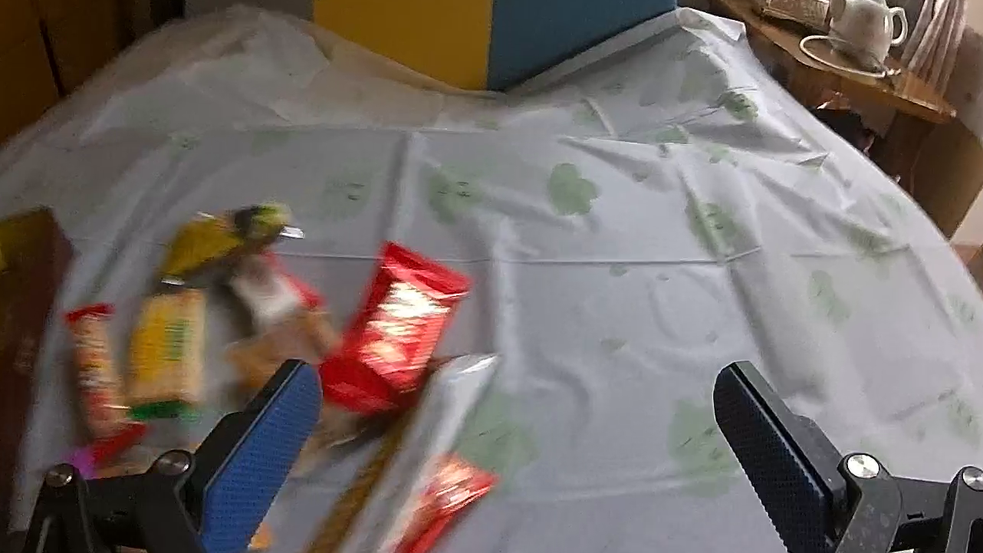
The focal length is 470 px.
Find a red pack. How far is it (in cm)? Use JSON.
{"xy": [390, 340], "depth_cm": 25.3}
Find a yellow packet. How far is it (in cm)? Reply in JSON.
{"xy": [169, 337], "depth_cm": 23.2}
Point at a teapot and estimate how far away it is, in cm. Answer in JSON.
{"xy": [863, 21], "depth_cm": 73.0}
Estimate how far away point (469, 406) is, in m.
0.251
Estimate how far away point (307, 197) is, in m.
0.368
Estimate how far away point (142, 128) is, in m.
0.446
